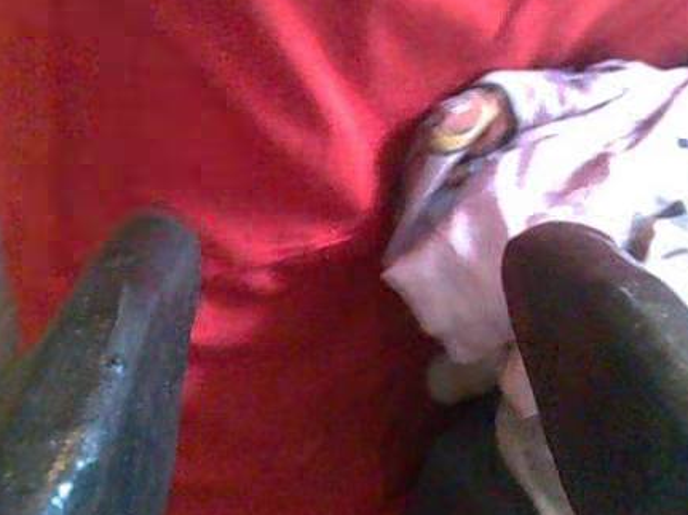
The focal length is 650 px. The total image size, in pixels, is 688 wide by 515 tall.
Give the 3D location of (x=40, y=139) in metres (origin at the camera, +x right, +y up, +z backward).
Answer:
(-0.143, 0.055, -0.291)

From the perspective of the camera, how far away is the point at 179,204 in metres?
0.339

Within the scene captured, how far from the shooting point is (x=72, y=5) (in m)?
0.241

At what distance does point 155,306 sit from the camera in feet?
0.236

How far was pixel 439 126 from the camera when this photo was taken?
42.2 centimetres

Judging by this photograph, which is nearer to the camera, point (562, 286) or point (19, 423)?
point (19, 423)

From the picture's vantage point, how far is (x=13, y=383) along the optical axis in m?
0.061

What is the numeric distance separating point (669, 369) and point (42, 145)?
295mm

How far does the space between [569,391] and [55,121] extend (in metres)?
0.268

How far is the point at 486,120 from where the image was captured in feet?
1.444

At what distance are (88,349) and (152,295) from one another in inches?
0.44

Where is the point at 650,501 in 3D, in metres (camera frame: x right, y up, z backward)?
(0.031, -0.024, -0.068)

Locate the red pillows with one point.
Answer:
[273,72]

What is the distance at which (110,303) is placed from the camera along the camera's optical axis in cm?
6.9

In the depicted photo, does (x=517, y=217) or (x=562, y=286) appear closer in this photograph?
(x=562, y=286)

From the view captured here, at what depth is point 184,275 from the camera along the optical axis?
0.086 metres

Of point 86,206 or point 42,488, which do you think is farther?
point 86,206
